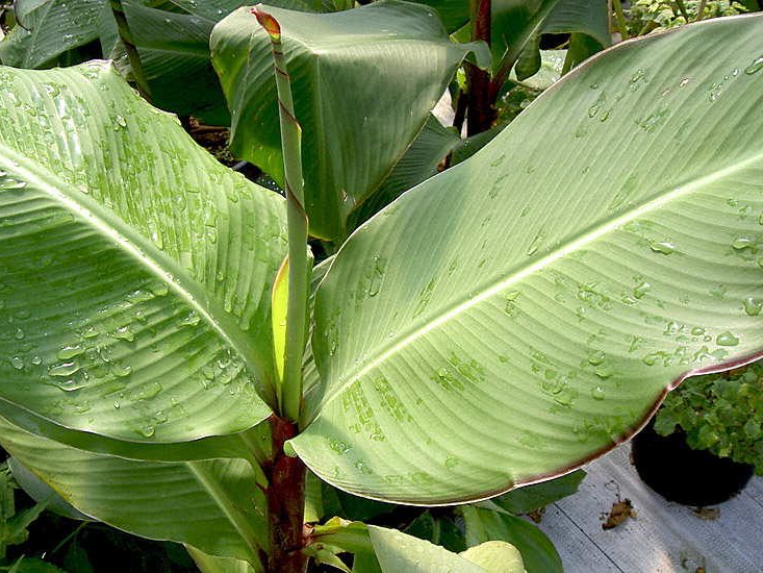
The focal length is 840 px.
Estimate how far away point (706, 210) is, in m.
0.660
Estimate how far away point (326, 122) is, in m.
0.914
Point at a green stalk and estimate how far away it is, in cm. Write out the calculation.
Position in the image: (293, 226)
Edges: (268, 14), (296, 420)
Span in pixels = √((296 - 268)² + (420 - 14)²) = 407 px
True span ≈ 33.9 cm
Depth = focal length · true span / span in pixels = 840 · 33.9 / 407 = 70.0 cm
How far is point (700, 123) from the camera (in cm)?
68.2
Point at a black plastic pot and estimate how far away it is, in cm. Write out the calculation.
Position in the image: (686, 469)
Edges: (632, 450), (741, 489)
Span in pixels = √((741 - 632)² + (489 - 450)²) = 116 px
True span ≈ 18.0 cm
Depth = focal length · true span / span in pixels = 840 · 18.0 / 116 = 130.3 cm
